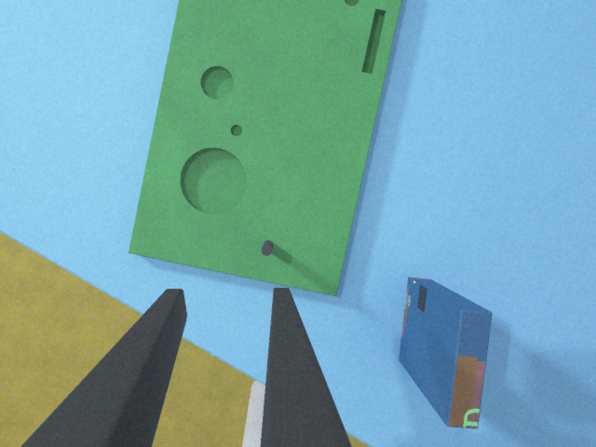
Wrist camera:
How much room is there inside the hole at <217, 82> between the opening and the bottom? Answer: 0.6 cm
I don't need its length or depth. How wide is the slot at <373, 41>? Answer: 0.7 cm
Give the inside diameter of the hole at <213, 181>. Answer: 4.4 cm
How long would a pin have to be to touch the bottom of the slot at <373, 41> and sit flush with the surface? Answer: 0.8 cm
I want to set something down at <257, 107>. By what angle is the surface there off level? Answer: 0 degrees
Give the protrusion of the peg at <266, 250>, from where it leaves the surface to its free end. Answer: 3.1 cm
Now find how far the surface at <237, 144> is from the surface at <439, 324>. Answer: 16.8 cm
